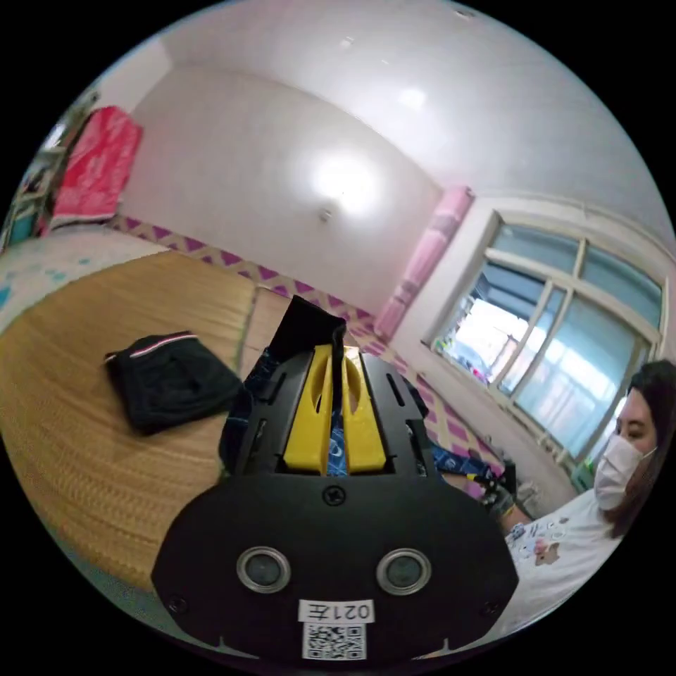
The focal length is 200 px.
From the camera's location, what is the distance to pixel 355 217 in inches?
83.87

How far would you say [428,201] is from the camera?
2173mm

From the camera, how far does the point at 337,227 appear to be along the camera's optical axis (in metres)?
2.16

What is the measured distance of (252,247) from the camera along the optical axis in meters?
2.03

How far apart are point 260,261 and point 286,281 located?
0.40 m

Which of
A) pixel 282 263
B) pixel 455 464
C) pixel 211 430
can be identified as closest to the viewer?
pixel 211 430

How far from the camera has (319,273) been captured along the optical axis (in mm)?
2431

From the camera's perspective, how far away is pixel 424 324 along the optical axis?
7.697 feet

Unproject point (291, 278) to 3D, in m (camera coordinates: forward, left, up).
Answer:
(2.370, 0.621, 0.842)

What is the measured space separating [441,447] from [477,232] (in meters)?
2.46

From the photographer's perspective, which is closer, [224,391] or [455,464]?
[224,391]

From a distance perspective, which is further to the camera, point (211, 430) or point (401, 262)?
point (401, 262)

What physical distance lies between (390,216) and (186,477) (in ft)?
9.58

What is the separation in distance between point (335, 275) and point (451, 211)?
1.83 meters

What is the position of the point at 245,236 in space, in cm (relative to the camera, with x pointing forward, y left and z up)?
(193.8, 110.0, 126.1)

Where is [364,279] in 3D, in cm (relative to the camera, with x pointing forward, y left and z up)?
(261.5, -32.9, 89.6)

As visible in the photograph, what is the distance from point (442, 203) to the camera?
7.128 ft

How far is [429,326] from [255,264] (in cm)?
225.3

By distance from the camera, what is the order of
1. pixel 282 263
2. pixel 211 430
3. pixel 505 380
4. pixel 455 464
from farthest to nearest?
pixel 282 263 > pixel 505 380 > pixel 455 464 > pixel 211 430

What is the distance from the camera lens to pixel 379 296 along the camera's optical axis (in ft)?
9.17

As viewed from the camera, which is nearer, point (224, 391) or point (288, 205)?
point (224, 391)

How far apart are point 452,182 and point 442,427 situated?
118.48 inches

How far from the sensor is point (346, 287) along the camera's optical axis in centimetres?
262.4
